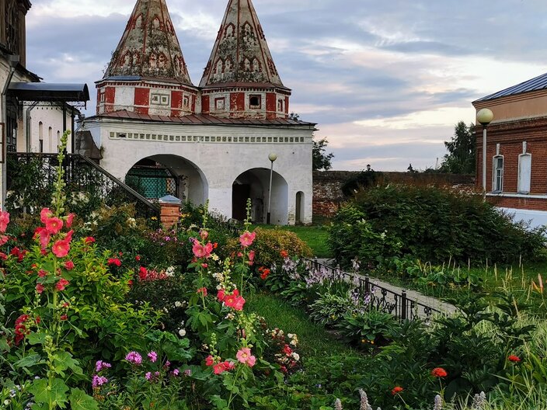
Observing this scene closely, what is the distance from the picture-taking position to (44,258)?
353 cm

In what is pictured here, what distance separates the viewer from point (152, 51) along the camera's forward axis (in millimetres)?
25420

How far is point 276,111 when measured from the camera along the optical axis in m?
27.6

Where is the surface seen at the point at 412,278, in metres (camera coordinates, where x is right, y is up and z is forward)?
(2.58, -1.37, 10.95)

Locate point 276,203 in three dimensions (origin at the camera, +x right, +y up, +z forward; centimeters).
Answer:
(9, 12, 2789)

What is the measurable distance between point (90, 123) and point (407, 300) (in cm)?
1917

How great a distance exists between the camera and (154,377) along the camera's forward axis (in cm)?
403

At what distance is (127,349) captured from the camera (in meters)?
4.26

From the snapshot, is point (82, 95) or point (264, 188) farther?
point (264, 188)

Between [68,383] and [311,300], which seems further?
[311,300]

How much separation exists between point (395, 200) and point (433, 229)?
102cm

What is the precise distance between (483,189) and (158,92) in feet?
51.3

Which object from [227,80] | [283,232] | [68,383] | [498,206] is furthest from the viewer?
[227,80]

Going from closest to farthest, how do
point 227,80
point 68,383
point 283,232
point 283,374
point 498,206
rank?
1. point 68,383
2. point 283,374
3. point 283,232
4. point 498,206
5. point 227,80

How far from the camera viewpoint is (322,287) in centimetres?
832

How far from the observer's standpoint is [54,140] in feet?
69.4

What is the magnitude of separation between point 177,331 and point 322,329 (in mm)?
2517

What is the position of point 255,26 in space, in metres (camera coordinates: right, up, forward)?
(-0.96, 9.29, 28.48)

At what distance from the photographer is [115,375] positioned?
4366 mm

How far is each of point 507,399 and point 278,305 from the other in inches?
200

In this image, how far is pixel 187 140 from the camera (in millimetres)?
24529

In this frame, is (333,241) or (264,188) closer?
(333,241)

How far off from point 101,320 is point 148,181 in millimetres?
28617
